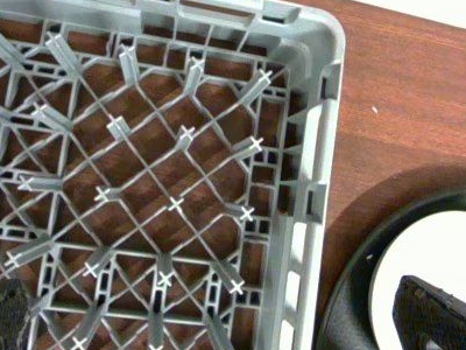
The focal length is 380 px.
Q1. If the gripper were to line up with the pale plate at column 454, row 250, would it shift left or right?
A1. right

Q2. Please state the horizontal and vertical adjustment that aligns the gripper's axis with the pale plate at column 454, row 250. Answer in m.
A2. right by 0.252 m and down by 0.181 m

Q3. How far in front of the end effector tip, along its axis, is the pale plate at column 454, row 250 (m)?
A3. 0.243 m

